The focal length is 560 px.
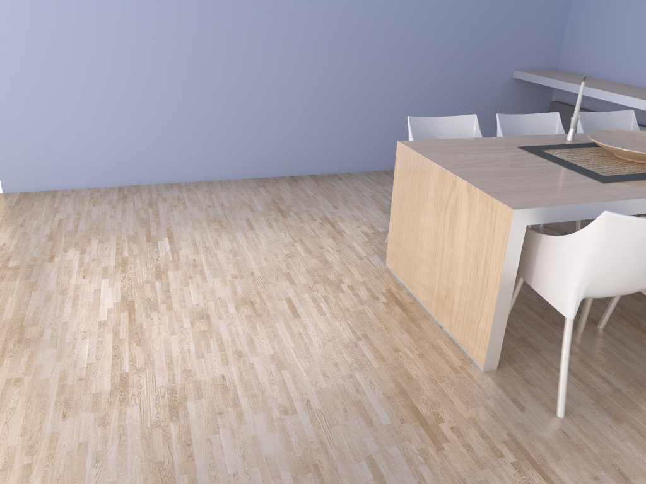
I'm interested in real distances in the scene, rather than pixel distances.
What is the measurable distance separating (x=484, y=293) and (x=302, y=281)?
1043 millimetres

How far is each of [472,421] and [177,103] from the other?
3.11 m

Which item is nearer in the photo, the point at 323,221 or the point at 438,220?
the point at 438,220

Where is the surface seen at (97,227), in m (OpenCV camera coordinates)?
(-1.42, -0.09, 3.51)

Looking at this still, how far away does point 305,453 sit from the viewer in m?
1.87

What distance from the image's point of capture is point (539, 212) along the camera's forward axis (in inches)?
80.9

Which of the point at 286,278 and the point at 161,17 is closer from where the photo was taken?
the point at 286,278

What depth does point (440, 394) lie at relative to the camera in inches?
85.4

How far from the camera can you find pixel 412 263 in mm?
2845

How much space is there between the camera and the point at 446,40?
14.9 feet

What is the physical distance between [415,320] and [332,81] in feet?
7.94

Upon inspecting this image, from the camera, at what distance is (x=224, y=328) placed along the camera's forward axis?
2.53 meters

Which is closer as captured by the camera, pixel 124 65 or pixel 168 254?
pixel 168 254

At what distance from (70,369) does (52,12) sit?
2.57m

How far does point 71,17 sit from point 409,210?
8.61 feet

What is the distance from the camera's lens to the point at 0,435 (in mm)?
1890

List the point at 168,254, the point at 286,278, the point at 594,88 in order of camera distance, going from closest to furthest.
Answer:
1. the point at 286,278
2. the point at 168,254
3. the point at 594,88

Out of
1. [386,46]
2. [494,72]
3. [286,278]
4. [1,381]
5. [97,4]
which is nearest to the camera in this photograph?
[1,381]

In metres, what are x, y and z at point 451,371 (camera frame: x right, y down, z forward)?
(0.53, 0.53, 2.31)

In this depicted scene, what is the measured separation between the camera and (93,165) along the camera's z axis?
4.10 metres

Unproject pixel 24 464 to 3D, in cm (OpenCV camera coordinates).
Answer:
(-95, 71, 178)

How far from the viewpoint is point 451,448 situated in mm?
1915

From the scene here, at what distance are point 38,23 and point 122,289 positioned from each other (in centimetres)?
204
